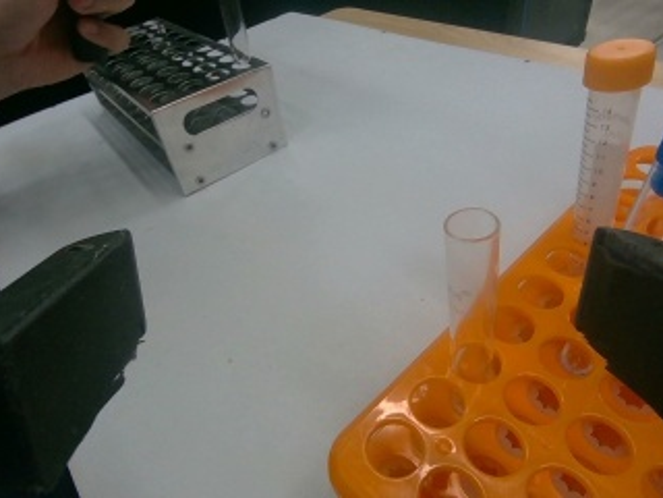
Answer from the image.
**I need the width of the uncapped tube. In centimetres, please. Tell me briefly.**
For the uncapped tube, the width is 1.4 centimetres.

